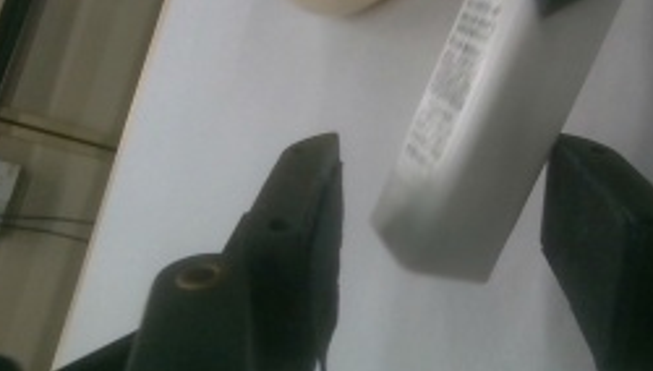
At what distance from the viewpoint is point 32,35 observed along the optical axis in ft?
4.726

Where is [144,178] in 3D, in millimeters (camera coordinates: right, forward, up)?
(-115, 381, 5)

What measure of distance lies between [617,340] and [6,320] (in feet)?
5.060

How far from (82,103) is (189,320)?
1560mm

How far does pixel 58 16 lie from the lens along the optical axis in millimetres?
1474

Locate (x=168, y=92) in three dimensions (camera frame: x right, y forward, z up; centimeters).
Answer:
(-10.4, 38.8, 6.2)

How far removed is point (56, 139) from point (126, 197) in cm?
117.9

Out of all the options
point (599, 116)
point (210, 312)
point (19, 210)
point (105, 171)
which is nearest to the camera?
point (210, 312)

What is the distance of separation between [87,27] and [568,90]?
1606 millimetres

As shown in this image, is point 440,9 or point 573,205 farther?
point 440,9

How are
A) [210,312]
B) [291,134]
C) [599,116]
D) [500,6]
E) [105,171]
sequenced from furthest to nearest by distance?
[105,171] → [291,134] → [599,116] → [500,6] → [210,312]

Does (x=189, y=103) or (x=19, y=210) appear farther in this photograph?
(x=19, y=210)

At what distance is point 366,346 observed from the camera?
177 millimetres

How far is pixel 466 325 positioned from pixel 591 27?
0.088 meters

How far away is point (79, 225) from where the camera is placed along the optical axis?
1466 mm

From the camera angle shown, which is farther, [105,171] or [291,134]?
[105,171]

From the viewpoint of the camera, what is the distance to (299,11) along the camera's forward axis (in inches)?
10.54

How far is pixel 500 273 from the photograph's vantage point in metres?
0.143

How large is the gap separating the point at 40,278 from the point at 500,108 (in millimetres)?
1516

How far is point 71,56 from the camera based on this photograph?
148.3 centimetres

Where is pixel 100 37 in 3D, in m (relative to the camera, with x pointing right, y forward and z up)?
(-0.583, 1.521, 0.387)

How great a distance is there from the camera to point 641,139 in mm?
119

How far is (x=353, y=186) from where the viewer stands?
0.201 m
